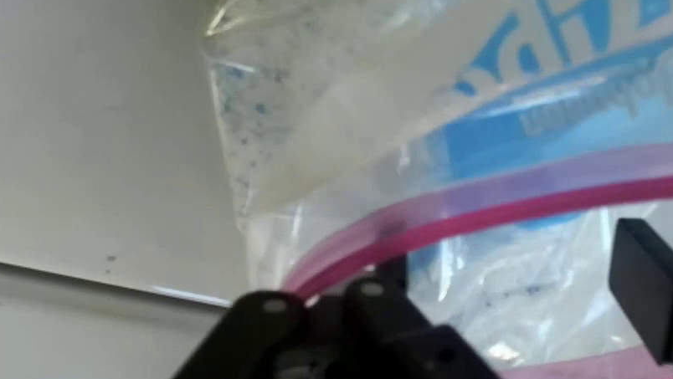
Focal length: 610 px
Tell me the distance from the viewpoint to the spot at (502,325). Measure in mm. Roughly 227 millimeters.
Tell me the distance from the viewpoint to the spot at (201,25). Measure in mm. Roughly 171 millimeters.
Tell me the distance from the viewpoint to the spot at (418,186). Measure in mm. Roughly 191 millimeters.
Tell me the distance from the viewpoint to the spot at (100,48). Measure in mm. Roughly 167 millimeters.
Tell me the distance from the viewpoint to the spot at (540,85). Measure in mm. Roughly 193 millimeters.
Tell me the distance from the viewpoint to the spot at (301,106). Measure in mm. Roughly 186 millimeters.
